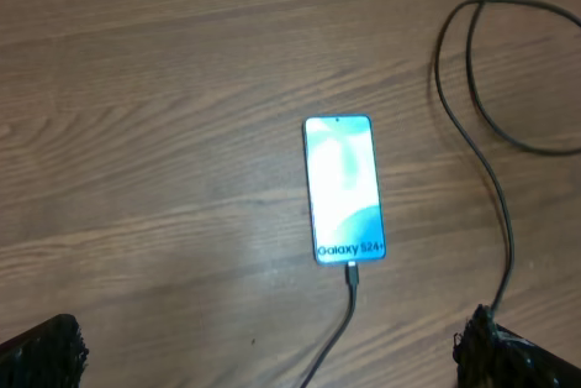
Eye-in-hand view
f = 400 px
### How about the phone at (339, 139), does it exceed 10 cm across?
A. Yes B. No
B

